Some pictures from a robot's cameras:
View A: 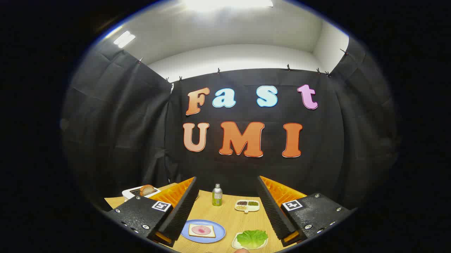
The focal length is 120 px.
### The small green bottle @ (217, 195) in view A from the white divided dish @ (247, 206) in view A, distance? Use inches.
8.4

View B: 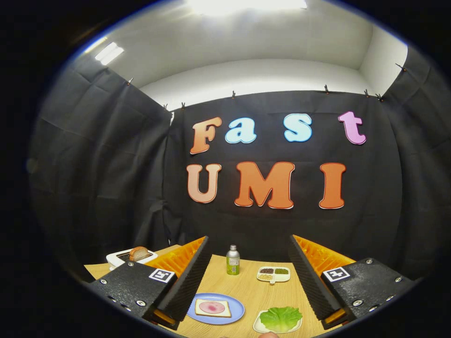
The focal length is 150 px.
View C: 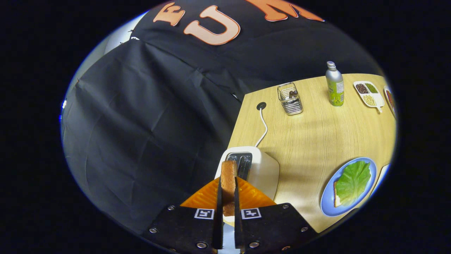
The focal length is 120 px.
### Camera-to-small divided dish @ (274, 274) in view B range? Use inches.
20.7

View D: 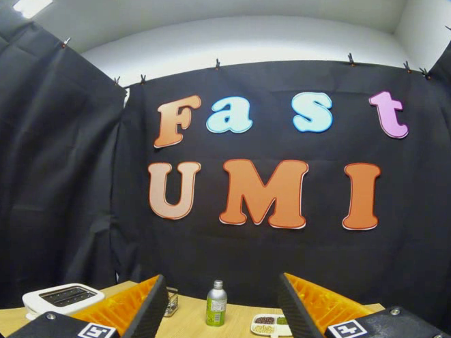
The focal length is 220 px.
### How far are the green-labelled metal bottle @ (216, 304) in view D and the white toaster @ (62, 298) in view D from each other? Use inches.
17.4

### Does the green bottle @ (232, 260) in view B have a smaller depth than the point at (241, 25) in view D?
yes

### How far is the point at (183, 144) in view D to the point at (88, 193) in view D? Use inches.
24.7

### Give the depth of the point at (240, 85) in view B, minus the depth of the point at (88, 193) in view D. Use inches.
16.2

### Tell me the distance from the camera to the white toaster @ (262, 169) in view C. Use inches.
9.3

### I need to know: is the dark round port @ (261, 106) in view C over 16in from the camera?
yes

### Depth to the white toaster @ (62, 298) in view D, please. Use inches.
12.8

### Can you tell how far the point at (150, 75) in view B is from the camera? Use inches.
83.0

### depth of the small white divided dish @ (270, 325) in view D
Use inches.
20.7

